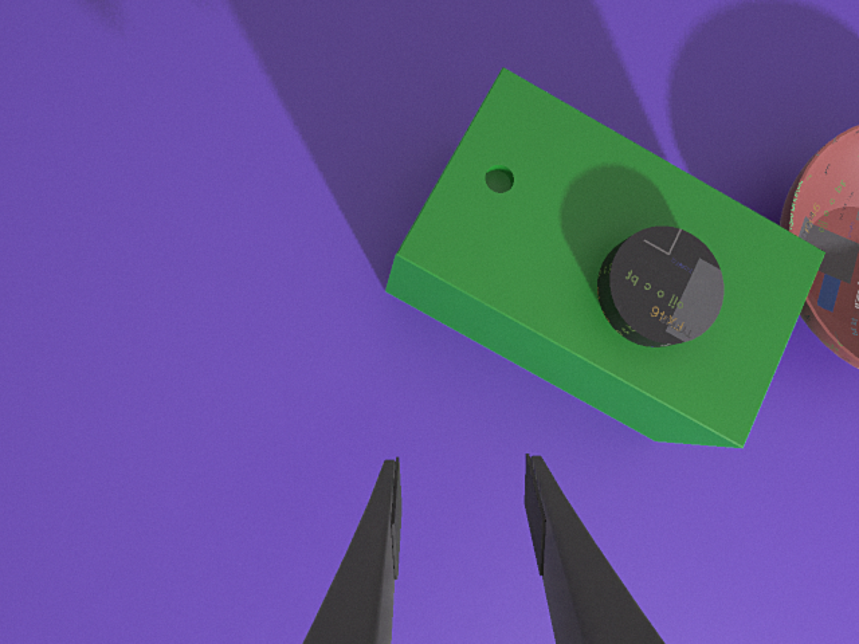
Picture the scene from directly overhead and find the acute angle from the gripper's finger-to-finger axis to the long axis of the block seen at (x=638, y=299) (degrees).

around 30°

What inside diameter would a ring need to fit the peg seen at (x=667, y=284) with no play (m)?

around 0.036 m

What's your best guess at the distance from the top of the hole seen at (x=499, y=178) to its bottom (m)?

around 0.004 m

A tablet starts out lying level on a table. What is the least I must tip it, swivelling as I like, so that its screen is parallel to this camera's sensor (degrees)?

around 11°

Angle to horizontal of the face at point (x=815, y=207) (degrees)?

around 31°

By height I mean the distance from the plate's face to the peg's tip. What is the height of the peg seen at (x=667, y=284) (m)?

around 0.010 m

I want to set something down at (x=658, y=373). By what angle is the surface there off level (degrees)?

around 0°

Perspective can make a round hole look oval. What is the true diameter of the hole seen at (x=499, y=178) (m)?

around 0.009 m

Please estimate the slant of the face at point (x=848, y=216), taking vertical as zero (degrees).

around 90°

